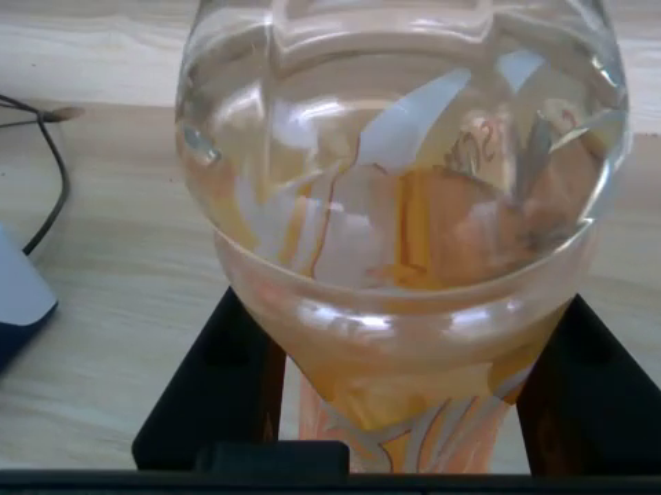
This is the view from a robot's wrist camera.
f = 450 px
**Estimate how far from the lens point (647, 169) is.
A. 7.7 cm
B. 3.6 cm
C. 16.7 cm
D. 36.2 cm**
D.

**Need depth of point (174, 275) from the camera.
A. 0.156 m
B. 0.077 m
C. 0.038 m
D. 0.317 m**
D.

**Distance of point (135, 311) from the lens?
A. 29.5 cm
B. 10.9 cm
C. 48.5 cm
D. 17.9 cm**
A.

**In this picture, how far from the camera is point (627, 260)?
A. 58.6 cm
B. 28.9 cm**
B.

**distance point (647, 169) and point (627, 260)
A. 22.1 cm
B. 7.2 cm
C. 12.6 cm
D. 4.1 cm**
C.

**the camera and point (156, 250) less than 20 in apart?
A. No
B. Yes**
B.

